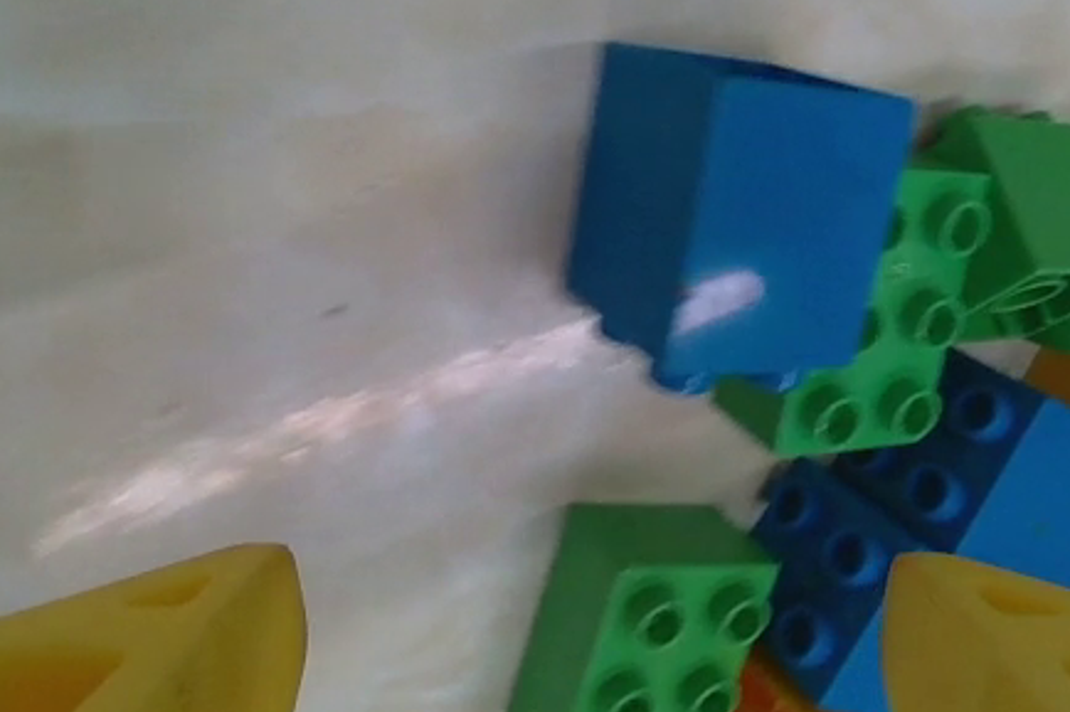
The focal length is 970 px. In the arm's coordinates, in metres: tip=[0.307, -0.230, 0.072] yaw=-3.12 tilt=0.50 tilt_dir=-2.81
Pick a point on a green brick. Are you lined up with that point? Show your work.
Green brick: at (639, 681)
Going straight down, the gripper lands at: (413, 371)
Gap right in the image ≈ 0.028 m
Gap up in the image ≈ -0.052 m
Image right, in the arm's axes = (cos(yaw), sin(yaw)) = (cos(-3.12), sin(-3.12)) = (-1.000, -0.022)
Image up, in the arm's axes = (-sin(yaw), cos(yaw)) = (0.022, -1.000)
Move = gap right * image right + gap up * image up = 0.028 * (-1.000, -0.022) + (-0.052) * (0.022, -1.000) = (-0.029, 0.051) m
Target = tip + move = (0.307, -0.230) + (-0.029, 0.051) = (0.278, -0.179) m
Distance to move = sqrt((-0.029)^2 + 0.051^2) = 0.059 m
Lined up (within 0.02 m)? 0.059 >= 0.02, so no
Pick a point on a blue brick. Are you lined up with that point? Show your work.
Blue brick: at (738, 218)
Going straight down, the gripper lands at: (413, 371)
Gap right in the image ≈ 0.033 m
Gap up in the image ≈ 0.027 m
Image right, in the arm's axes = (cos(yaw), sin(yaw)) = (cos(-3.12), sin(-3.12)) = (-1.000, -0.022)
Image up, in the arm's axes = (-sin(yaw), cos(yaw)) = (0.022, -1.000)
Move = gap right * image right + gap up * image up = 0.033 * (-1.000, -0.022) + 0.027 * (0.022, -1.000) = (-0.032, -0.028) m
Target = tip + move = (0.307, -0.230) + (-0.032, -0.028) = (0.275, -0.258) m
Distance to move = sqrt((-0.032)^2 + (-0.028)^2) = 0.043 m
Lined up (within 0.02 m)? 0.043 >= 0.02, so no
